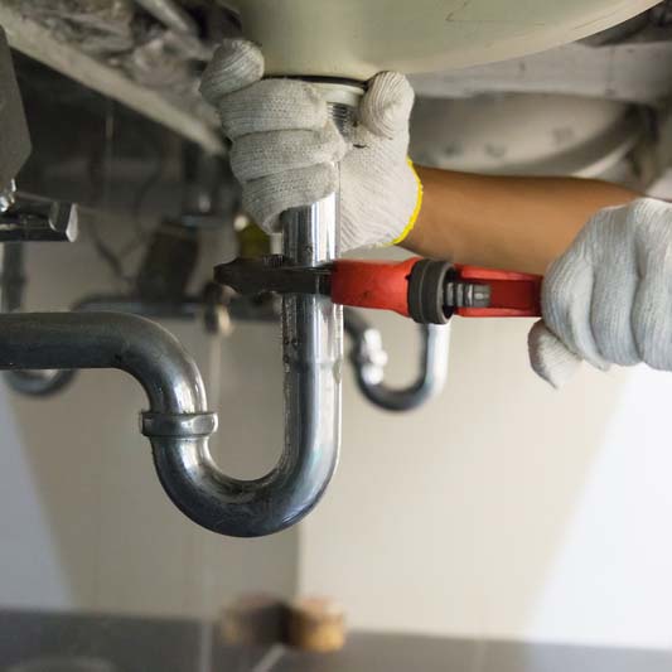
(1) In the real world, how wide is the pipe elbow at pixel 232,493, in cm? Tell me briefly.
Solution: The pipe elbow at pixel 232,493: about 9.6 cm.
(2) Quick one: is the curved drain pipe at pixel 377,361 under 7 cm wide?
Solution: No
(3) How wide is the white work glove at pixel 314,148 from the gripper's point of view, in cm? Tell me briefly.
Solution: Around 11.9 cm, I'd say.
